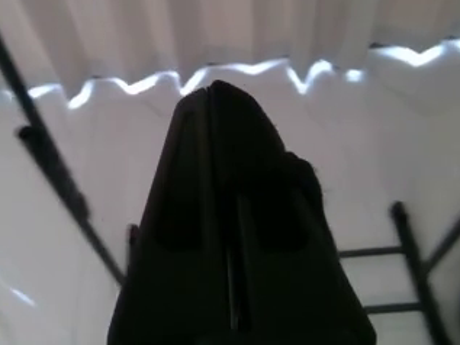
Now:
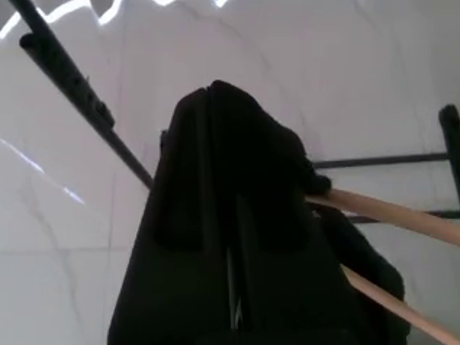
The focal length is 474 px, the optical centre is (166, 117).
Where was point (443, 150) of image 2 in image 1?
[395, 243]
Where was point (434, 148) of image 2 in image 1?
[386, 242]
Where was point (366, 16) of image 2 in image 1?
[314, 116]
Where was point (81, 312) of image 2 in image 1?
out of view
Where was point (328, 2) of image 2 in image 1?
[283, 103]
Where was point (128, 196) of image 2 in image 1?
[91, 291]
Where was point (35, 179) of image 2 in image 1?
out of view
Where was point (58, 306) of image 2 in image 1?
out of view
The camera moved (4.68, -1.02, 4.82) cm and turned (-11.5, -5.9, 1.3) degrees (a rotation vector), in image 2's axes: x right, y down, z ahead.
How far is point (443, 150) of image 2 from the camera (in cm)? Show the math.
Match in image 1: (395, 243)
Lens distortion: small
Corrected for the turn = (395, 243) rotated by (11.5, 5.9, -1.3) degrees = (452, 143)
Parallax in x = 452 - 443 = 9 px, too small to triangulate
Depth by eye ≈ 114.2 cm
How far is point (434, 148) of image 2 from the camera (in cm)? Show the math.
Match in image 1: (386, 242)
Lens distortion: small
Corrected for the turn = (386, 242) rotated by (11.5, 5.9, -1.3) degrees = (442, 142)
Parallax in x = 442 - 434 = 8 px, too small to triangulate
Depth by eye ≈ 114.9 cm
